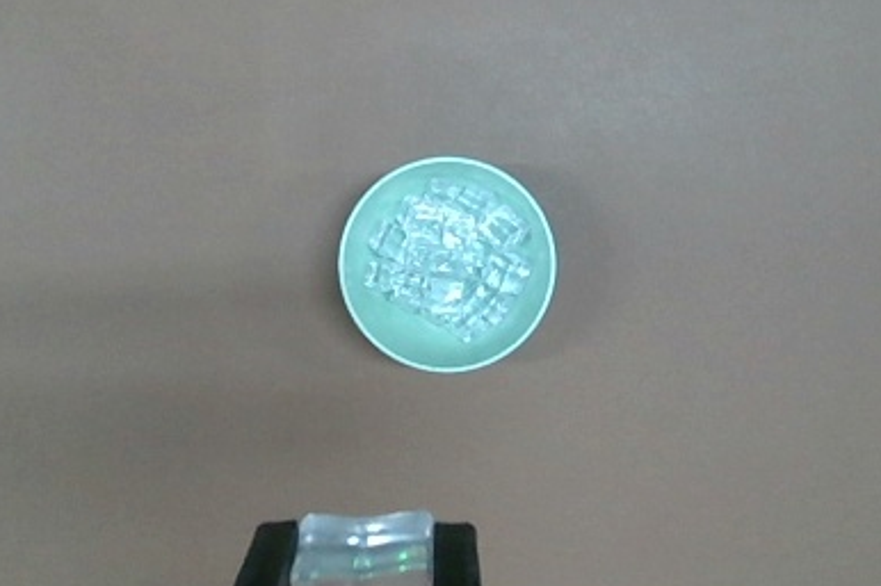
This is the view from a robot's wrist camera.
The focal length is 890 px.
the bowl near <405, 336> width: 0.137 m.
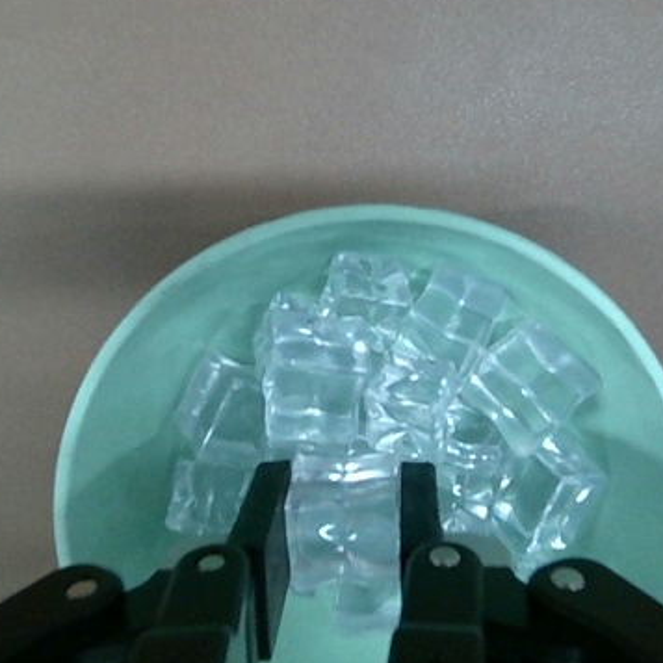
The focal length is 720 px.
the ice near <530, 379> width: 0.025 m.
